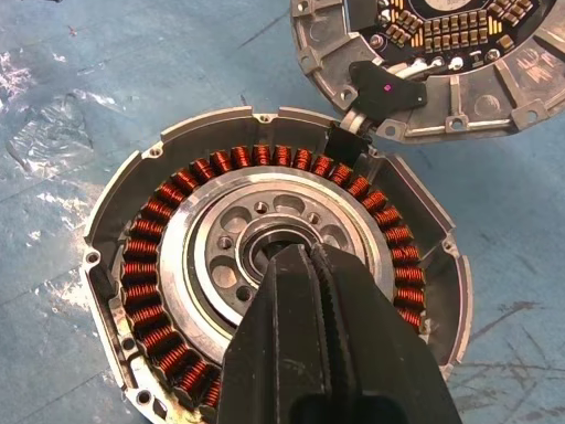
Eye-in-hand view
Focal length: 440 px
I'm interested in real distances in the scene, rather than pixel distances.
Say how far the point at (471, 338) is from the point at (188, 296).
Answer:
8.9 cm
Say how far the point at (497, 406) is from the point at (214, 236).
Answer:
9.4 cm
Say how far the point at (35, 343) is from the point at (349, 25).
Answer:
13.1 cm
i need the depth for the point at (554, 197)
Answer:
17.1 cm
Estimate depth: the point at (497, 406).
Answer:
12.7 cm
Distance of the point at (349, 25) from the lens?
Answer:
13.3 cm
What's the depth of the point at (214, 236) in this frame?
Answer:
11.4 cm
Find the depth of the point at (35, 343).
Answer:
11.8 cm
